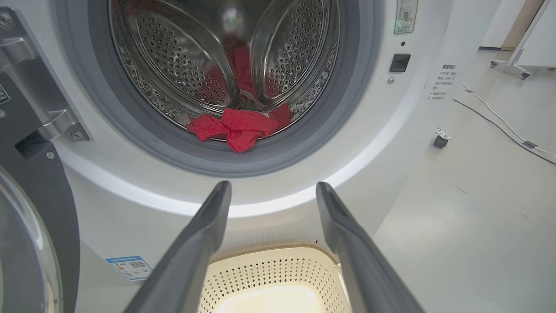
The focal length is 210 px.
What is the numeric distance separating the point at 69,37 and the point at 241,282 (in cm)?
46.9

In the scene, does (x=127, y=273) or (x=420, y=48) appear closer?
(x=420, y=48)

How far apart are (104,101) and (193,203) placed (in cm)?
18.5

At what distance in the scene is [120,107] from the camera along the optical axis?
243mm

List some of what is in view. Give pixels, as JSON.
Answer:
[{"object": "cable", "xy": [510, 137]}]

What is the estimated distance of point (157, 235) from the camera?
374 mm

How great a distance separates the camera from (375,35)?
0.738 ft

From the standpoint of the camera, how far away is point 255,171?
0.328 meters

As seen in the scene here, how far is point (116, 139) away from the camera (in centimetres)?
26.5

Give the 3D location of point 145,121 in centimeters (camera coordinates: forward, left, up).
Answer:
(27.2, 17.2, 5.9)

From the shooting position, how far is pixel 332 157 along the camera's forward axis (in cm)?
33.4

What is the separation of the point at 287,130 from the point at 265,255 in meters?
0.248

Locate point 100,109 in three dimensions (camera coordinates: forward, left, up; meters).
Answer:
(0.237, 0.204, 0.066)

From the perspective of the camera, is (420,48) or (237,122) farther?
(237,122)

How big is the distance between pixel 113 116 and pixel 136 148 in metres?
0.049

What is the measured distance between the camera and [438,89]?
0.256 metres

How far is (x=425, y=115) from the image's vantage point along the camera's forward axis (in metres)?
0.281
